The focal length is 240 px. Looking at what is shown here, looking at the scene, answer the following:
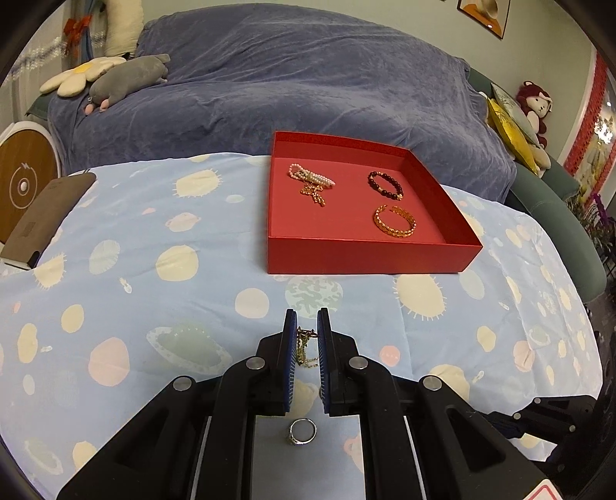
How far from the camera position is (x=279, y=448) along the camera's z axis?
0.413 feet

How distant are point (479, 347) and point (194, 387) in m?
0.27

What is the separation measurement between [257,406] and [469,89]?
1.79 meters

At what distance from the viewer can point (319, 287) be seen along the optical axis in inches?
8.64

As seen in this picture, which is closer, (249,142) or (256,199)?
(256,199)

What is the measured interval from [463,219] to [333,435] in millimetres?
278

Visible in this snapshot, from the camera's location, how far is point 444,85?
3.082ft

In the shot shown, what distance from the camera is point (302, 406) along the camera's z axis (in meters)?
0.15

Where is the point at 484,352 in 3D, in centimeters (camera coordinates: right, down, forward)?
(19.2, 10.4, 19.5)

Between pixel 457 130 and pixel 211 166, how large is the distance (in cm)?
106.6

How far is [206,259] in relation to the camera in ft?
0.72

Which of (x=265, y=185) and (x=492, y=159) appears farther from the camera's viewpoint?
(x=492, y=159)

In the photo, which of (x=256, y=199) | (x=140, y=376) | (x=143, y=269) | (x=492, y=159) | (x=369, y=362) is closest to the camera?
(x=369, y=362)

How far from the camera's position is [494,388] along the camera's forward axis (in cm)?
16.7

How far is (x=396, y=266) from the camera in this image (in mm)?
234

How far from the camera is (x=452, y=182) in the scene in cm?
83.4

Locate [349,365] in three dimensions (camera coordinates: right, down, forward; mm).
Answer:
(14, 38, 77)

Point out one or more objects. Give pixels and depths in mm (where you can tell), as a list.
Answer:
- red tray (370, 264): 226 mm
- gold chain (302, 346)
